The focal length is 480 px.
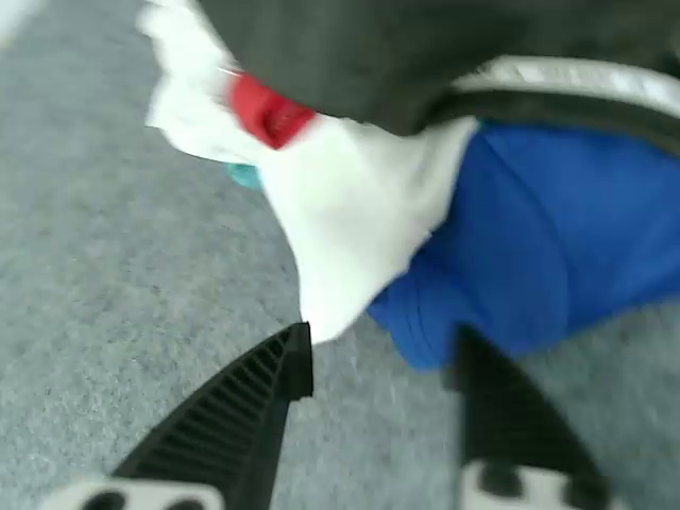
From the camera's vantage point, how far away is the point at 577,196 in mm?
183

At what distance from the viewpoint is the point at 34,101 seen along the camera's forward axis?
13.27 inches

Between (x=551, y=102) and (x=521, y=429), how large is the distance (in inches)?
5.30

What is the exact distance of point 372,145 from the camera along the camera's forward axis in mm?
180

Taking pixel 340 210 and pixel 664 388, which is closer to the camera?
pixel 340 210

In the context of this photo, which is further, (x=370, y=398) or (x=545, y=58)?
(x=370, y=398)

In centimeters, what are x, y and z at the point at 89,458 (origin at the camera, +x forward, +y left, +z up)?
(29.8, 15.4, -12.5)

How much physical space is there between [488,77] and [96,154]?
0.26 meters

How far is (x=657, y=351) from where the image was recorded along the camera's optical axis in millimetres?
219

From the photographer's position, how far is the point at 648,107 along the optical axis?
0.559 ft

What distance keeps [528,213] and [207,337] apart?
0.19 metres

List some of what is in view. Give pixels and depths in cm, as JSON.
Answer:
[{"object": "white shirt", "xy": [351, 234], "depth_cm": 19.2}, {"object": "blue shirt", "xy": [532, 234], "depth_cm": 18.6}]

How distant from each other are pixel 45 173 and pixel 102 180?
0.159 feet

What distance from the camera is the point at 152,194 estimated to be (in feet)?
0.99

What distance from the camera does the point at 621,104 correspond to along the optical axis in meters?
0.17

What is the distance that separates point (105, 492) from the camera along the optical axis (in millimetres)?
72

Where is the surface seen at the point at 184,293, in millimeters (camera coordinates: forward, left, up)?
(289, 93, -23)
